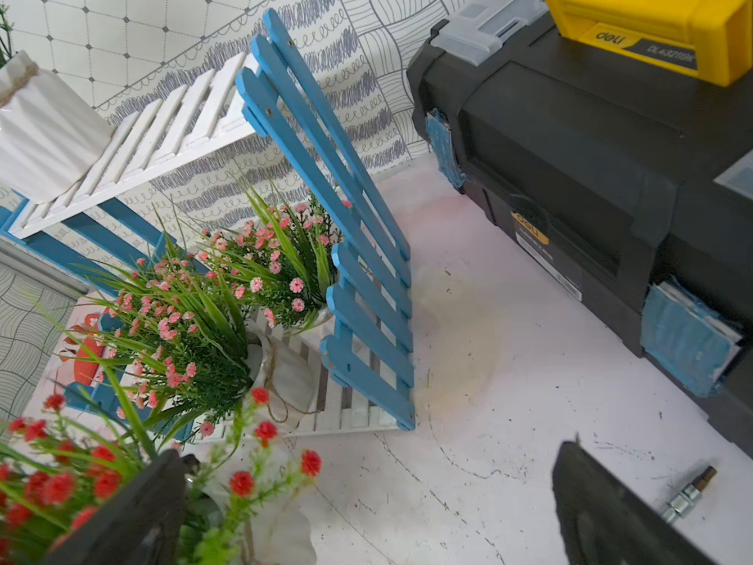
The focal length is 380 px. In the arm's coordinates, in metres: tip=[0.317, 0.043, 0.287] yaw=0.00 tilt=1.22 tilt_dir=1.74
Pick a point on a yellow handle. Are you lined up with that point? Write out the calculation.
Yellow handle: at (646, 15)
Where the gripper would land if lowered straight down: (521, 564)
Offset right in the picture ≈ 0.156 m
Offset up in the picture ≈ 0.214 m
Picture right, in the arm's axes = (cos(yaw), sin(yaw)) = (cos(0.00), sin(0.00)) = (1.000, 0.000)
Picture up, in the arm's axes = (-sin(yaw), cos(yaw)) = (0.000, 1.000)
Move = offset right × picture right + offset up × picture up = 0.156 × (1.000, 0.000) + 0.214 × (0.000, 1.000) = (0.156, 0.214) m
Target = tip + move = (0.317, 0.043) + (0.156, 0.214) = (0.473, 0.257) m
Length of the move = √(0.156² + 0.214²) = 0.265 m
Lined up (within 0.02 m)? 0.265 ≥ 0.02, so no
